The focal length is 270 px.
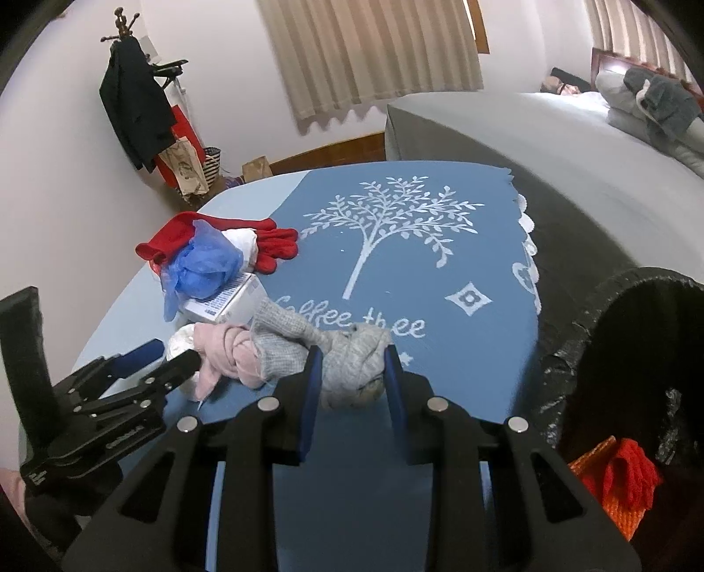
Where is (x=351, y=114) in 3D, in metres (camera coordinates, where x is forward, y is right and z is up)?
(1.752, -0.015, 1.335)

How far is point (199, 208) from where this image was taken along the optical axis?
4.449 ft

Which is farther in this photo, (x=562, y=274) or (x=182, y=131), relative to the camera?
(x=182, y=131)

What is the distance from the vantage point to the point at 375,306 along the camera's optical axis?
20.2 centimetres

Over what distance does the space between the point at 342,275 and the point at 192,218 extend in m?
0.164

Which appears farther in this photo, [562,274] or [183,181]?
[183,181]

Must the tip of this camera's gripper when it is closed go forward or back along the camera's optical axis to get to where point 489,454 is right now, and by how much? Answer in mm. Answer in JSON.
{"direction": "back", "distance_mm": 67}

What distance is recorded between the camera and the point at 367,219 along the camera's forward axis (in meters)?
0.290

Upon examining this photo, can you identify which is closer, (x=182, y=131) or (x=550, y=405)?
(x=550, y=405)

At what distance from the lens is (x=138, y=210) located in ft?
3.559

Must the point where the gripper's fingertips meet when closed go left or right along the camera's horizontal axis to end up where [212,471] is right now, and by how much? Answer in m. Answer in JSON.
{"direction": "left", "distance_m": 0.044}

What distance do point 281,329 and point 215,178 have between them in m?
1.811

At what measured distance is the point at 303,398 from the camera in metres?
0.083

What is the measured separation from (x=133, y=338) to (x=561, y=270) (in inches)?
28.56

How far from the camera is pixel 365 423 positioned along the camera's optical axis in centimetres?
14.2

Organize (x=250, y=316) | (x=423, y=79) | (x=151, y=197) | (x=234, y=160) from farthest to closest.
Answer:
1. (x=234, y=160)
2. (x=423, y=79)
3. (x=151, y=197)
4. (x=250, y=316)

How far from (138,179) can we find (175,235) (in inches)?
57.49

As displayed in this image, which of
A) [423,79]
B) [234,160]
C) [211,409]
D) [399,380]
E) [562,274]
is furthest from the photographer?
[234,160]

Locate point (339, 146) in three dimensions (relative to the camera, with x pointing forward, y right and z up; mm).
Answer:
(1910, -105, 1120)

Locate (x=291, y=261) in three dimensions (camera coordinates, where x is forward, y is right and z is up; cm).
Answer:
(26.9, -6.3, 2.8)

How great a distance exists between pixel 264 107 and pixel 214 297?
204.6 centimetres

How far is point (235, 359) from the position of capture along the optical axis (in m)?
0.163

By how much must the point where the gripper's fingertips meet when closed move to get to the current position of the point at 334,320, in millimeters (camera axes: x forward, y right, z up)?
(73, -15, 13)

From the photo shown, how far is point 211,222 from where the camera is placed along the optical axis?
0.773 feet

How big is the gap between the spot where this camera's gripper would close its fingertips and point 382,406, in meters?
0.040

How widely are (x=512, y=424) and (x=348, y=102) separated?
6.968ft

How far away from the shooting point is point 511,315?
16.5 centimetres
